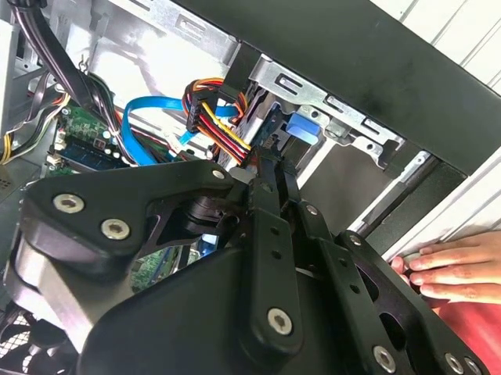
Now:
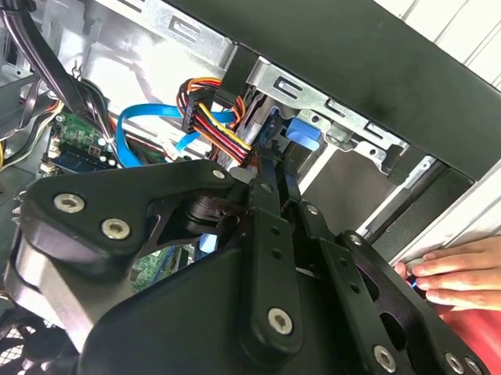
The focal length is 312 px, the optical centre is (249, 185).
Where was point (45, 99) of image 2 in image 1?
[52, 92]
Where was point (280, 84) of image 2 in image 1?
[281, 81]
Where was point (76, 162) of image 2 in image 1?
[81, 155]
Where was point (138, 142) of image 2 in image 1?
[143, 135]
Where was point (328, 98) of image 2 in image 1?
[327, 94]
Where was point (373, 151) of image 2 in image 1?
[370, 146]
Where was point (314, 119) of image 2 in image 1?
[313, 115]
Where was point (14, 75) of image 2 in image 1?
[22, 69]
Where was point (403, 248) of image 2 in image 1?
[398, 239]
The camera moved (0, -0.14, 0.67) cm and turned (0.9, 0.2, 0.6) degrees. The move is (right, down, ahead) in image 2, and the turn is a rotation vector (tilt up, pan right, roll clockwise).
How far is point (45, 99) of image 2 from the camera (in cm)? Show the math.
Same point in image 1: (52, 92)
Lens distortion: small
Without the rotation = (52, 92) rotated by (-0.9, -0.2, -0.6) degrees = (50, 99)
Shift in x = 50 - 45 = 5 px, too small to triangulate
Depth ≈ 25.7 cm
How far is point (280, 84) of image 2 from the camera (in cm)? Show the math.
Same point in image 1: (281, 81)
Lens distortion: small
Without the rotation = (281, 81) rotated by (-0.9, -0.2, -0.6) degrees = (279, 86)
Shift in y = 86 - 84 = 2 px, too small to triangulate
Depth ≈ 13.1 cm
